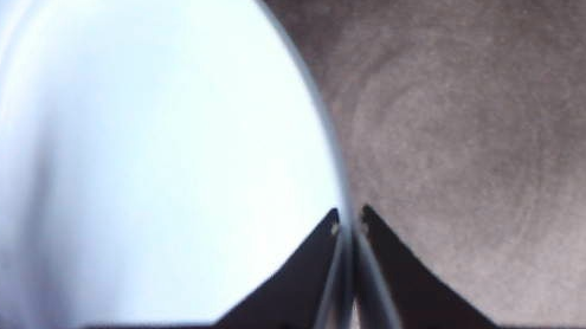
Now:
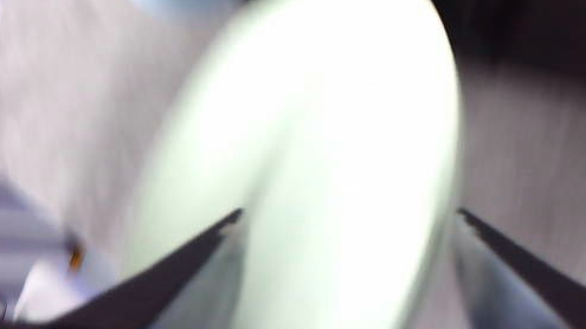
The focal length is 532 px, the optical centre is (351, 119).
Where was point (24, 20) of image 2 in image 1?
out of view
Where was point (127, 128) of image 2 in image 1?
out of view
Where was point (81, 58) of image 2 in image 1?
out of view
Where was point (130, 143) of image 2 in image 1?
out of view
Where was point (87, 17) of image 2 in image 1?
out of view
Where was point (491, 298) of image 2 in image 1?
on the gripper
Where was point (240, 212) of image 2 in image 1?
on the gripper
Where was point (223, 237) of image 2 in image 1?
on the gripper
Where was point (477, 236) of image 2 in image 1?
on the gripper
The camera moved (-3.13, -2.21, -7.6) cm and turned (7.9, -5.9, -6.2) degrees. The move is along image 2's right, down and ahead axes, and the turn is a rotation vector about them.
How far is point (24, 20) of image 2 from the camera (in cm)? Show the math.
Match in image 1: out of view, so can't triangulate
Depth ≈ 73.2 cm
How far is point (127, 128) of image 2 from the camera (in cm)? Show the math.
Match in image 1: out of view, so can't triangulate
Depth ≈ 55.3 cm
